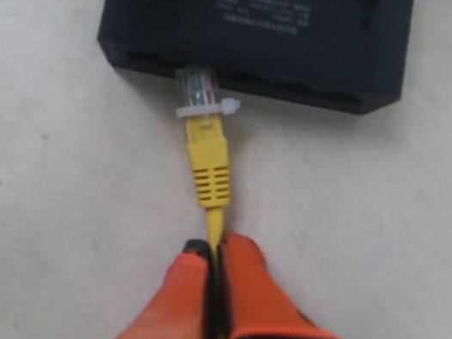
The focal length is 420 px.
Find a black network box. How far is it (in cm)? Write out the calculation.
Position in the image: (311, 36)
Edges: (99, 40), (407, 40)
Apparent size = 407 - 99 = 308 px
Physical size: about 8.3 cm
Depth = focal length * physical size / apparent size = 420 * 8.3 / 308 = 11.3 cm
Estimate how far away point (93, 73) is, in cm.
13.2
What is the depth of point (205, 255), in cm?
10.4
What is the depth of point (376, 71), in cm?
11.6
